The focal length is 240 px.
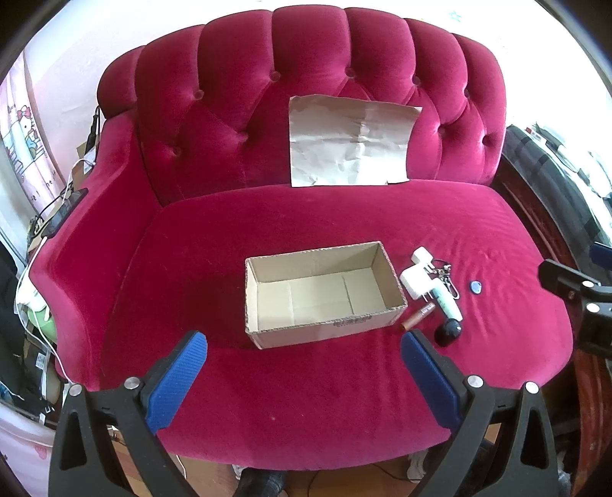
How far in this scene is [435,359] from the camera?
0.08 meters

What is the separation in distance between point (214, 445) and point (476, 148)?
932 millimetres

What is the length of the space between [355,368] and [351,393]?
0.04m

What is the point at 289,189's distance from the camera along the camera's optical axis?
54.8 cm

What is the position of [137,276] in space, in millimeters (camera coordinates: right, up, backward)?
(-355, -25, -416)

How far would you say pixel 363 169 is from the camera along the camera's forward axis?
0.54m

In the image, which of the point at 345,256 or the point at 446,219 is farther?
the point at 446,219

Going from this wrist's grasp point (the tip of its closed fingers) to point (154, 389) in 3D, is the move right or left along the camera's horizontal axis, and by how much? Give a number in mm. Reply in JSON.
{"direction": "left", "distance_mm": 52}

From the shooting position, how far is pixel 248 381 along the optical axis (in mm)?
301

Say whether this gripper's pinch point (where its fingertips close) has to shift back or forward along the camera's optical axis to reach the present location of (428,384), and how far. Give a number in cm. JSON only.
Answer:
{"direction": "back", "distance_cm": 5.4}

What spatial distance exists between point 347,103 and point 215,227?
1.291 feet

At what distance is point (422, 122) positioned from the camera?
46.0cm

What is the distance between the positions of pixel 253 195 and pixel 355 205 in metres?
0.25

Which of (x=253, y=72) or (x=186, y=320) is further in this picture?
(x=253, y=72)

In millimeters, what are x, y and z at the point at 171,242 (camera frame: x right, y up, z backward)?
(-293, 51, -470)

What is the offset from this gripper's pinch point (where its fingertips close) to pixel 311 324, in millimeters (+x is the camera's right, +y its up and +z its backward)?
(13, -38, -146)

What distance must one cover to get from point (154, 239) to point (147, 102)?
370 millimetres

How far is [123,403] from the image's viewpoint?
0.05m

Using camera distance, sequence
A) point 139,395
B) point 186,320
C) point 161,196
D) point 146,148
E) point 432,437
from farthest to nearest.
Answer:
point 161,196 > point 146,148 > point 186,320 > point 432,437 > point 139,395

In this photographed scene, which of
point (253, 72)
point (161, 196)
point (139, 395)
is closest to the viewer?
point (139, 395)

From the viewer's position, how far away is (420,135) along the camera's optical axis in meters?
0.48

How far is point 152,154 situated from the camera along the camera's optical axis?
1.584 feet

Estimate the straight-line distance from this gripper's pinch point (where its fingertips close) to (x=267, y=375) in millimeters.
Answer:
220

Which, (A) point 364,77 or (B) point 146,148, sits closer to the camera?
(A) point 364,77

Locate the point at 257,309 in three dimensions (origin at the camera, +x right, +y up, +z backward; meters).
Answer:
(-0.069, -0.069, -0.359)

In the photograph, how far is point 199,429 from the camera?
0.850 ft
